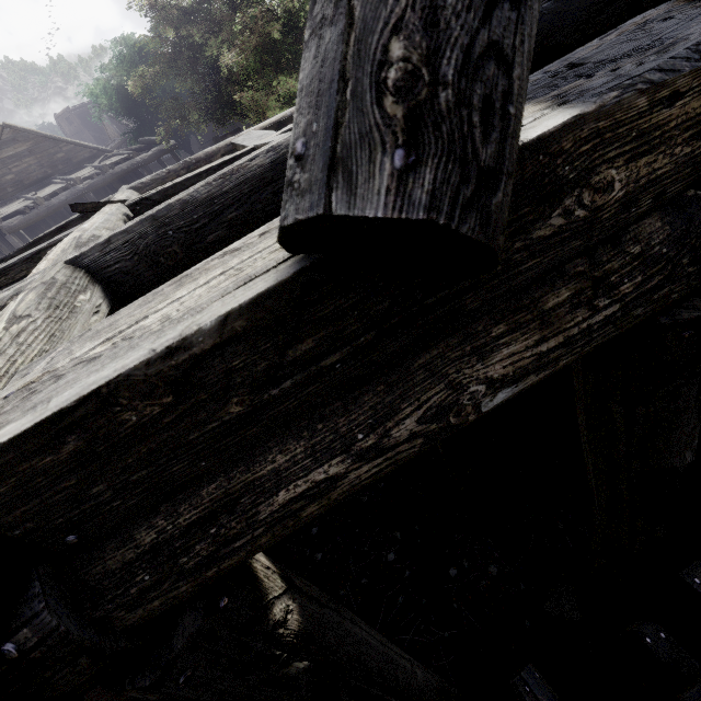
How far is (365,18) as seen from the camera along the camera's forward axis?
1.67ft

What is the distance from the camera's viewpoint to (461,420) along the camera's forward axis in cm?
108

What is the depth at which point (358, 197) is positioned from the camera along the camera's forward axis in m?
0.51

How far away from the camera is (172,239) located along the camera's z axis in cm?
209

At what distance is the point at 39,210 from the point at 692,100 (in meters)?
25.5

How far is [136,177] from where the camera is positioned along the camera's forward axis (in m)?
24.0

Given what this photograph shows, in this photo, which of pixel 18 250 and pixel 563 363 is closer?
pixel 563 363

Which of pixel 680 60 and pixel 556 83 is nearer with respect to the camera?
pixel 680 60

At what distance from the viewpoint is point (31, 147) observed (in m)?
19.8

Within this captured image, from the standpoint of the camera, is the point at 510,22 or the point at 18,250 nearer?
the point at 510,22

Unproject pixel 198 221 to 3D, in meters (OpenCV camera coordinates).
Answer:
(-0.91, -0.77, 2.09)

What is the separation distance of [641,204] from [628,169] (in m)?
0.15

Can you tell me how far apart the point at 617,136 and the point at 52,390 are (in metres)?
1.48

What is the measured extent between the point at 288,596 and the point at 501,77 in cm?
196

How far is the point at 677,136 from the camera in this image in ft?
3.06

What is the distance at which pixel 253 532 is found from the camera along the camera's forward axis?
997 mm

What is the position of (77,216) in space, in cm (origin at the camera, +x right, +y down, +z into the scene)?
(-439, -215, 562)

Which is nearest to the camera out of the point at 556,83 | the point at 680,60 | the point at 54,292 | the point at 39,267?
the point at 680,60

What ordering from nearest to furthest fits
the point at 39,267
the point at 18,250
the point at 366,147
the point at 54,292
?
1. the point at 366,147
2. the point at 54,292
3. the point at 39,267
4. the point at 18,250

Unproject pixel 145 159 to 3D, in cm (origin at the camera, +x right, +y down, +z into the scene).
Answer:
(-1306, -1215, 2228)

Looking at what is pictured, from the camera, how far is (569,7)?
2.34 meters

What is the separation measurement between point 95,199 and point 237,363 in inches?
1014

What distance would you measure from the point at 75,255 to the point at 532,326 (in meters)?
2.43
